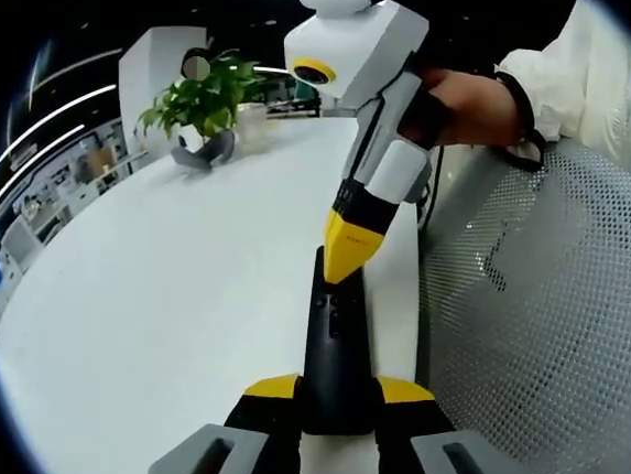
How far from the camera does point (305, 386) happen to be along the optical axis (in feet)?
0.325

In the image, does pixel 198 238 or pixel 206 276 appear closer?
pixel 206 276

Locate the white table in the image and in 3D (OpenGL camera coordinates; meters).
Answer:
[175,297], at (-0.130, -0.051, -0.181)

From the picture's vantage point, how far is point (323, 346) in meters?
0.116

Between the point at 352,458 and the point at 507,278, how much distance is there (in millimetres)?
145

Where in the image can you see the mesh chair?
[551,319]

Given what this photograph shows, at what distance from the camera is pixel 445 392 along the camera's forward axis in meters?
0.108

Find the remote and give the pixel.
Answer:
(336, 351)

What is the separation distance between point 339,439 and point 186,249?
242mm

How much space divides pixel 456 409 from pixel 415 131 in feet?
0.529

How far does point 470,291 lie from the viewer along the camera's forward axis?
0.141m

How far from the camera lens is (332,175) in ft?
1.263

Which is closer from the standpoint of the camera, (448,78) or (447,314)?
(448,78)

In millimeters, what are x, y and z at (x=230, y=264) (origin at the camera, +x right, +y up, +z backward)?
(-82, -24, -214)

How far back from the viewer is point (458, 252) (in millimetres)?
169

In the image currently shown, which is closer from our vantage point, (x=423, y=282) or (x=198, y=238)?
(x=423, y=282)

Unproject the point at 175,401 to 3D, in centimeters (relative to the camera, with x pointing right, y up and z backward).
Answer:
(-9.6, -10.2, -10.3)

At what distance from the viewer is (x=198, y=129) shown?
0.527 m

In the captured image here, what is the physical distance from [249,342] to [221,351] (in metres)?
0.021

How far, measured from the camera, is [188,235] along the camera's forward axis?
268 mm
